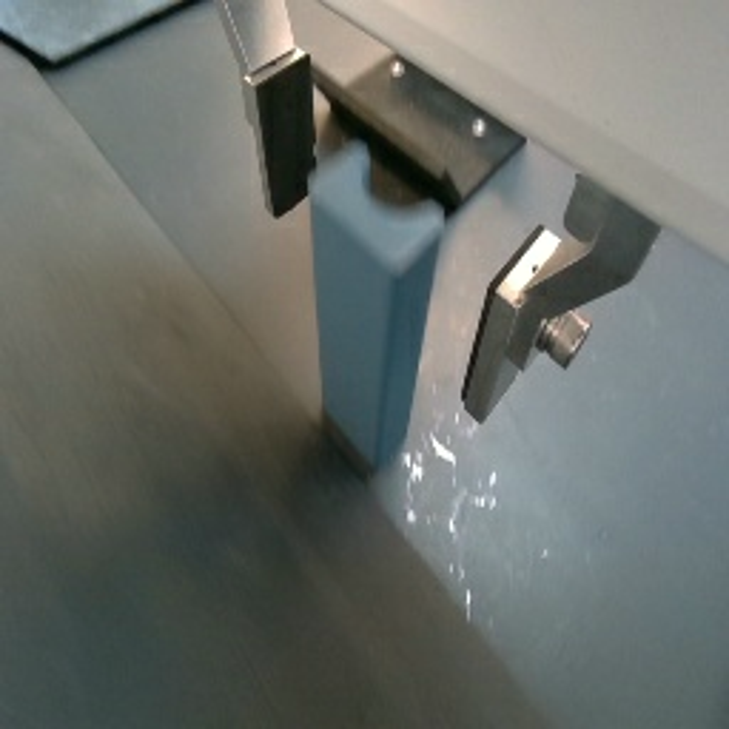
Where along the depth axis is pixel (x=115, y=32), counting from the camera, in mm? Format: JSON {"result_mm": 360}
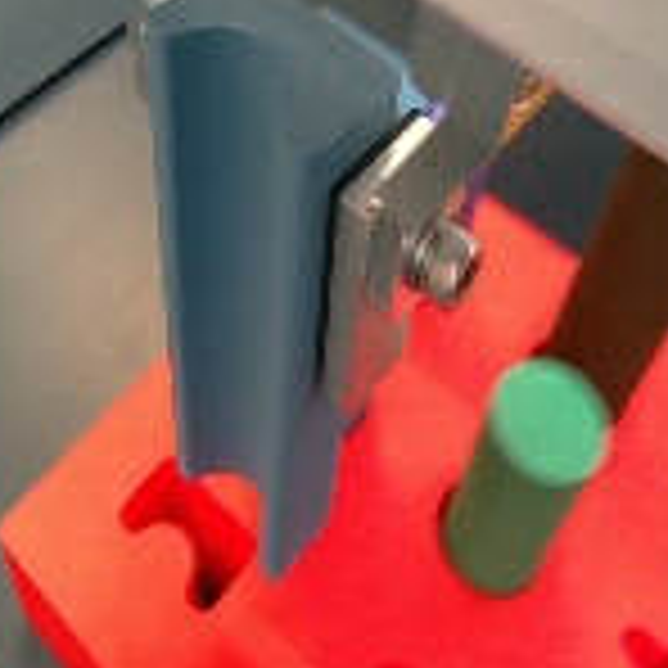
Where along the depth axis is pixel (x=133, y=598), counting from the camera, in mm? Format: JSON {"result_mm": 210}
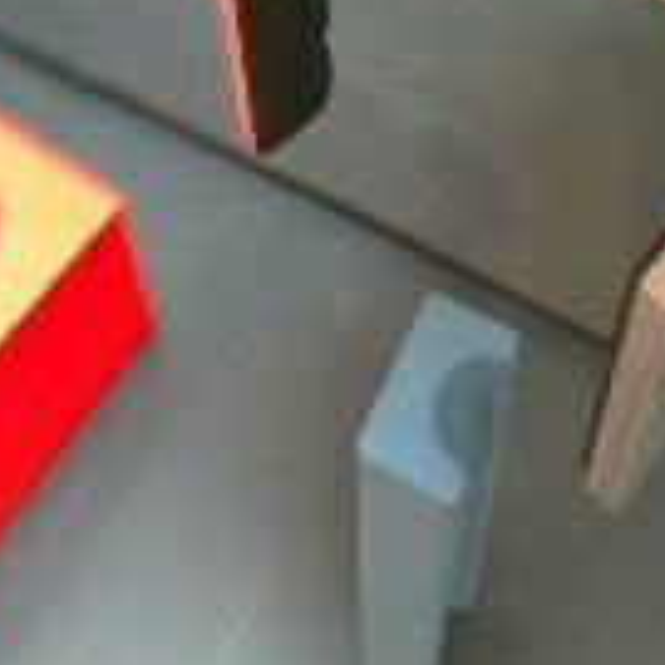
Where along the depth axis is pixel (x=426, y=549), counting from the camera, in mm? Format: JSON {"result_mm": 168}
